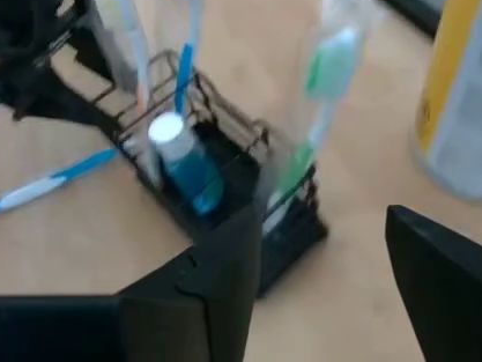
1 centimetre of clearance, enough for the blue bottle seen at column 191, row 170? Return a boolean. -> False
1 centimetre of clearance, enough for the white cap? Return a boolean. -> False
Give me the depth of the white cap. Roughly is fine. Say it as you would aloud. -> Twenty-three centimetres
